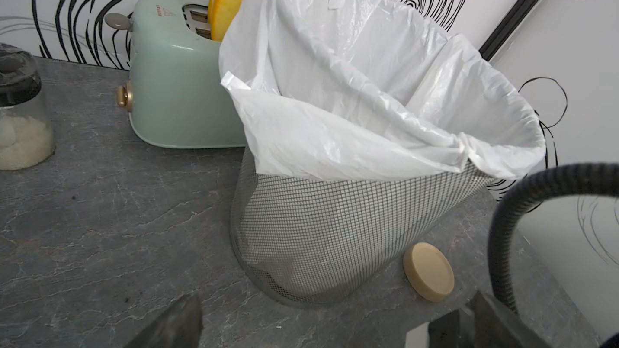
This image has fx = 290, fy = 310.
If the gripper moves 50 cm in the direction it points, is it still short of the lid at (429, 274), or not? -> No
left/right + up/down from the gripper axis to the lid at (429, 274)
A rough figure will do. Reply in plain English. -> It's 15 cm to the right and 29 cm down.
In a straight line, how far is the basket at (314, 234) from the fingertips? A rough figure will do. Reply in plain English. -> roughly 16 cm
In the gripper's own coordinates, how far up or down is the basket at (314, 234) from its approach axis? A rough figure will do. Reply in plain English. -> The gripper should go 9 cm down.
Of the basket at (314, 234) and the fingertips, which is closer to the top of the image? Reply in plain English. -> The basket at (314, 234) is nearer the top of the image than the fingertips.
